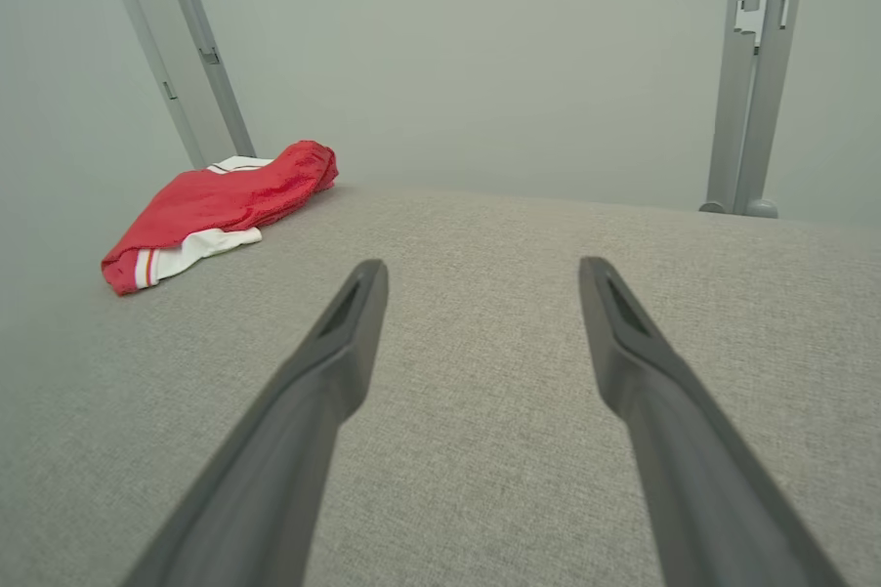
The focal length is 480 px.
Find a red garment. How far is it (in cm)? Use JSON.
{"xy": [236, 199], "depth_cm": 49.4}
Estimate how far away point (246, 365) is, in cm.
30.1
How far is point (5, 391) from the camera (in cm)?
33.1
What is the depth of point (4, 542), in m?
0.234
